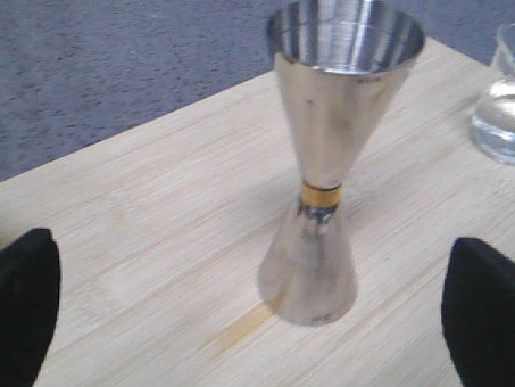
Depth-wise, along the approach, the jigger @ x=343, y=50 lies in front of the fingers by 0.085 meters.
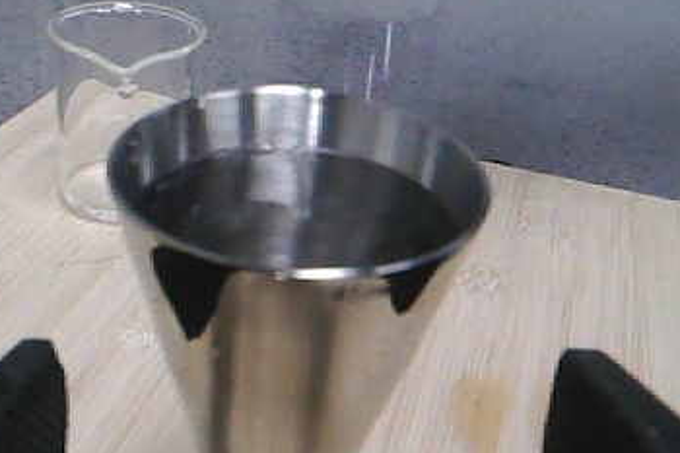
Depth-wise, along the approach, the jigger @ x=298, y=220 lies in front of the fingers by 0.026 meters.
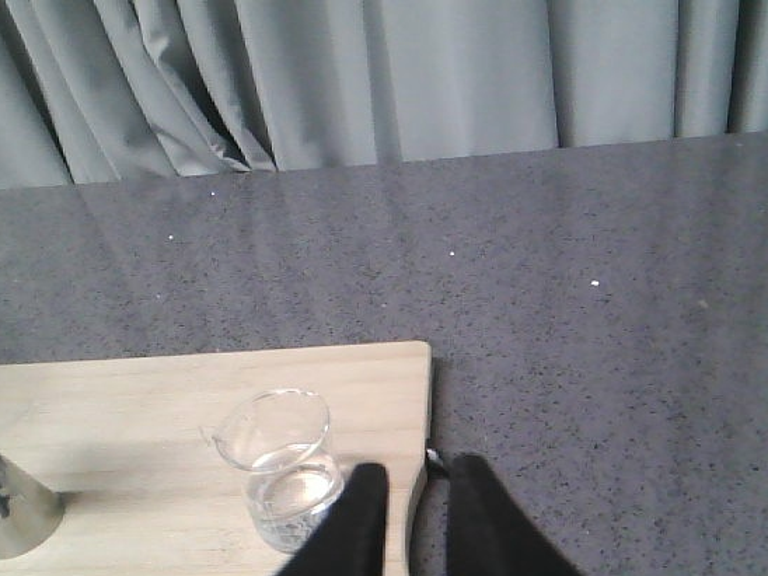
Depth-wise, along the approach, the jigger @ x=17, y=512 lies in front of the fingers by 0.182 meters.
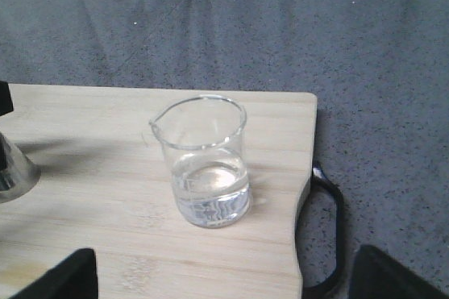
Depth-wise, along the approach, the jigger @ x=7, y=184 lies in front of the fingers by 0.138 meters.
